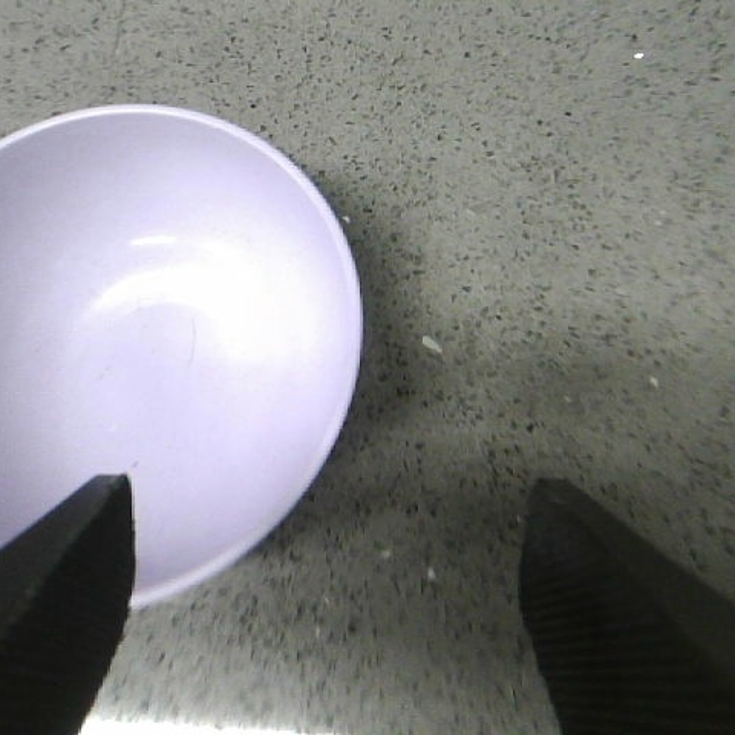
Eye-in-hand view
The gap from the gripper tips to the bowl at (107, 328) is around 148 mm.
